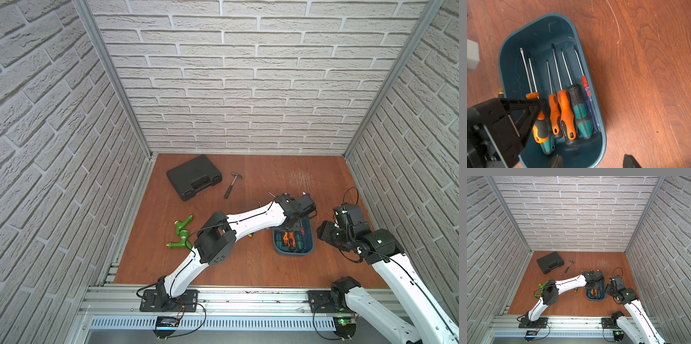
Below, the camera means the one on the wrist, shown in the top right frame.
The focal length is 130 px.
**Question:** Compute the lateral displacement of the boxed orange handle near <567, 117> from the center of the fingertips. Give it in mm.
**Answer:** left by 54 mm

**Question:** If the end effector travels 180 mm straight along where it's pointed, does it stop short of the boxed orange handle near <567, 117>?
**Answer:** no

